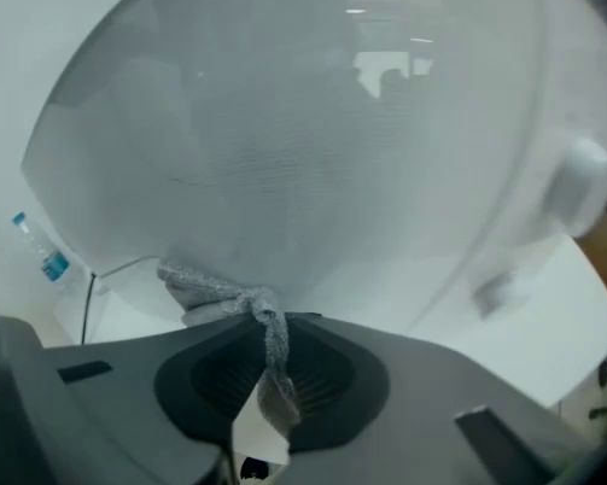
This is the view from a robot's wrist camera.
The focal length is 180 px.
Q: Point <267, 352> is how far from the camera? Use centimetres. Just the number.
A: 10.1
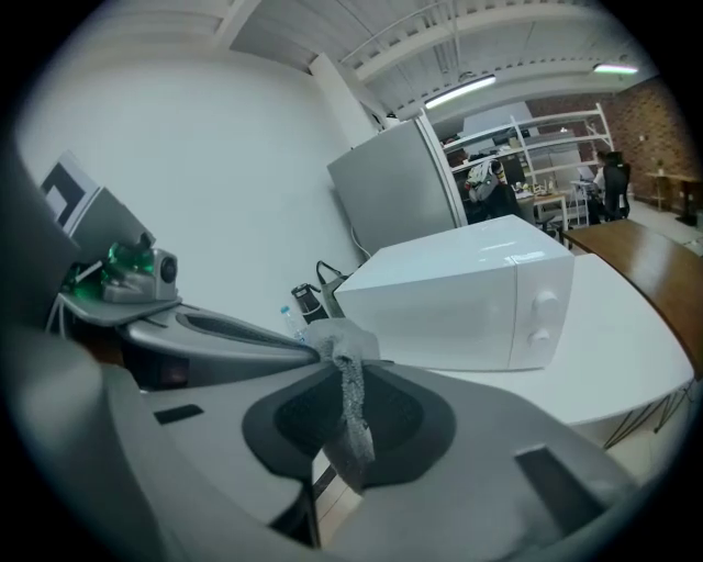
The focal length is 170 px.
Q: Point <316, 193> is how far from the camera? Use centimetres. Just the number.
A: 86.2
